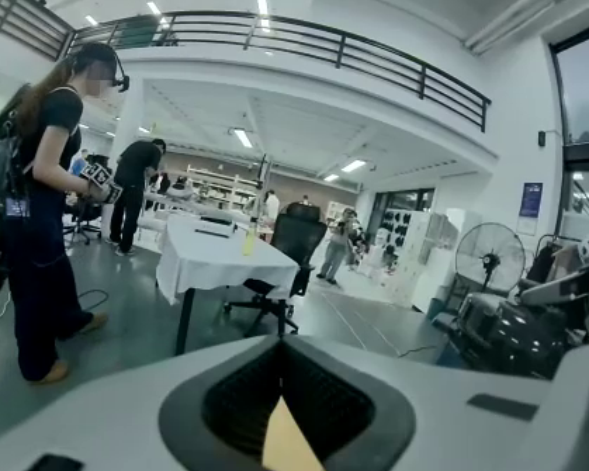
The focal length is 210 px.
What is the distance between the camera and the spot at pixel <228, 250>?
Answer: 42.4 inches
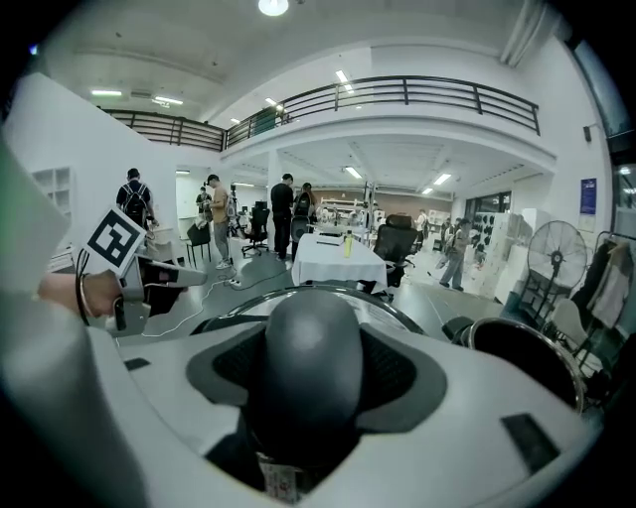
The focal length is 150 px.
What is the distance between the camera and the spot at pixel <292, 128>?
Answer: 99.1 inches
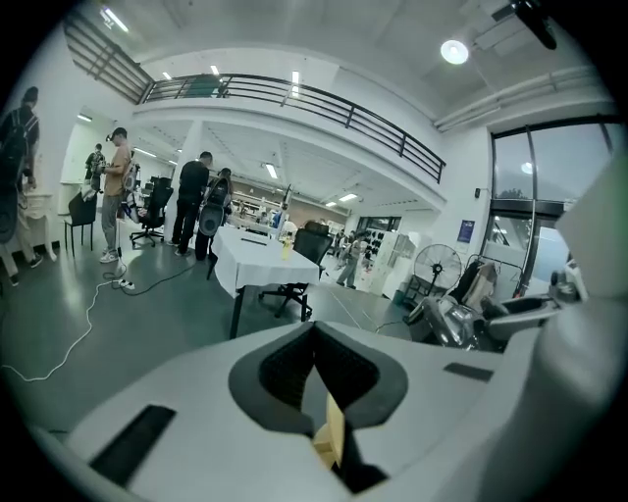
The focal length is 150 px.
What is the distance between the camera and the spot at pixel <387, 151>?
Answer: 90.7 inches
